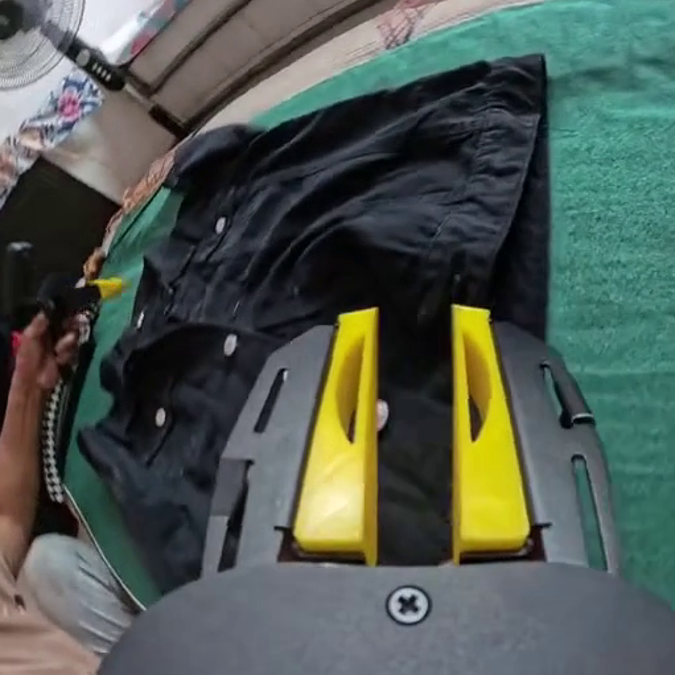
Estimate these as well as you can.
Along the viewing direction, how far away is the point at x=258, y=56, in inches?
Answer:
40.6
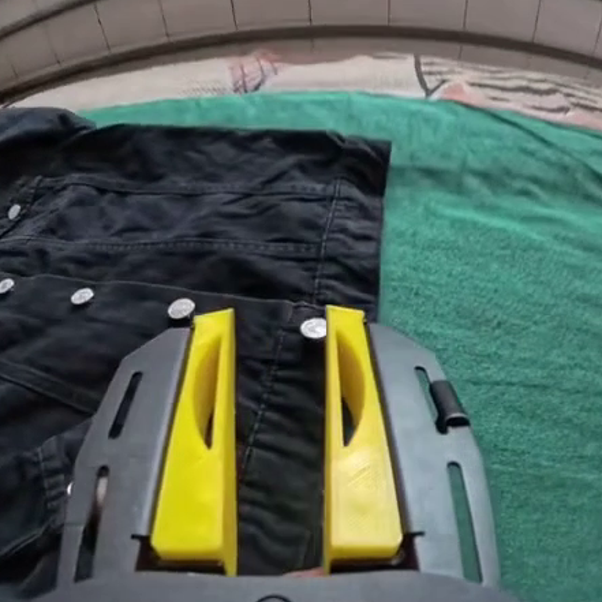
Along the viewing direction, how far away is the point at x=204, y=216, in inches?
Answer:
11.6
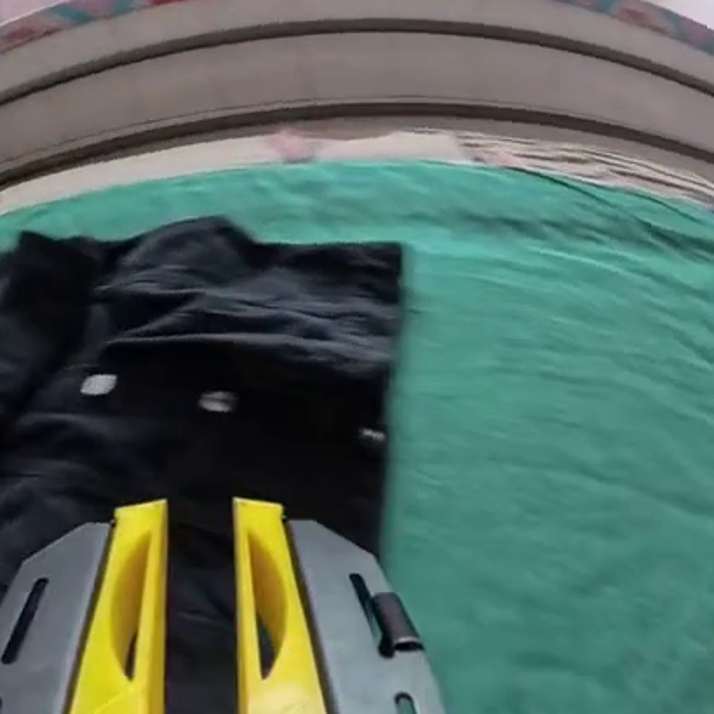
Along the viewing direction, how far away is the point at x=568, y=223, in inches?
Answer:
21.2
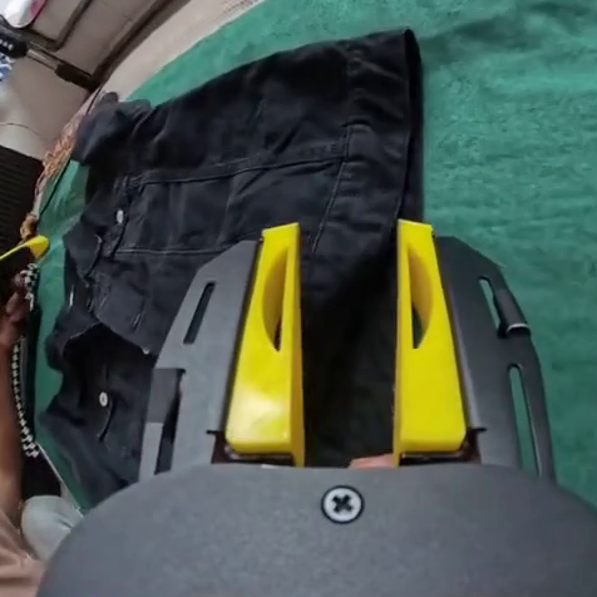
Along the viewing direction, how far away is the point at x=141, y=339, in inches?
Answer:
13.3
